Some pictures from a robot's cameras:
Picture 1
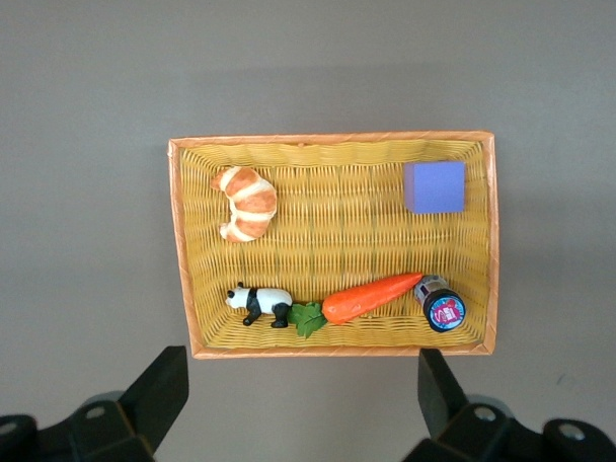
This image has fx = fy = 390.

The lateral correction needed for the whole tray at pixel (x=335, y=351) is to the right.
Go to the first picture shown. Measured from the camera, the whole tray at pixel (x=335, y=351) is 0.51 metres away.
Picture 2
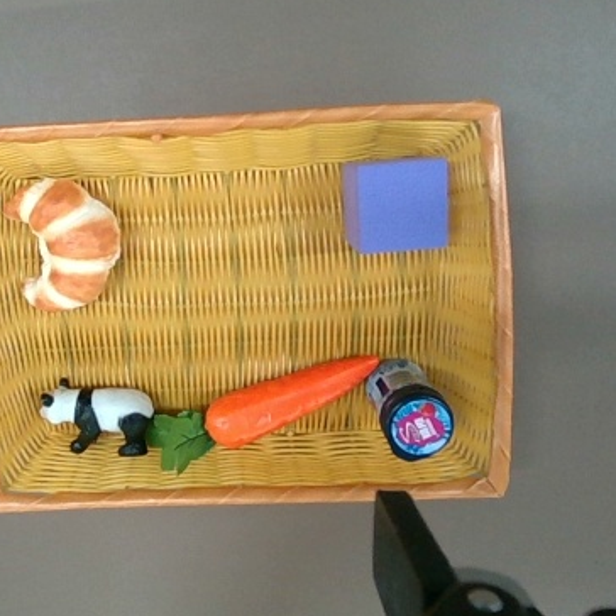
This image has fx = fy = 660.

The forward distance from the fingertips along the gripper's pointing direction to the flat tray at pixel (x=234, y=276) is 0.36 metres.
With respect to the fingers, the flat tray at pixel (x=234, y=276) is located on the right.
